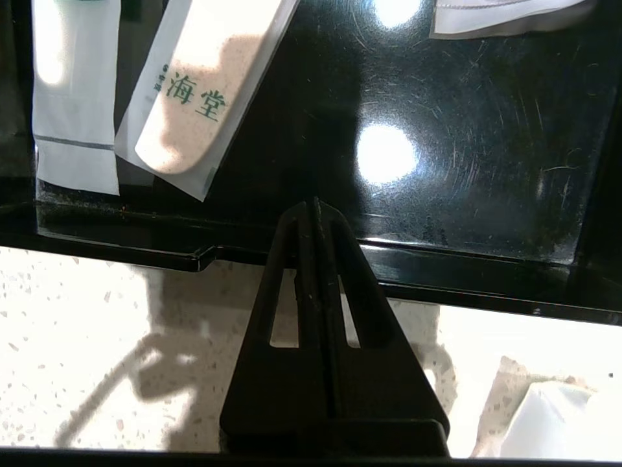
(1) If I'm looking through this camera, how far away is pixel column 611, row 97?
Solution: 15.5 centimetres
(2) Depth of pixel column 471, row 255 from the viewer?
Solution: 16.6 centimetres
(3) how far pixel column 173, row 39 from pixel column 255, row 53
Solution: 3.0 centimetres
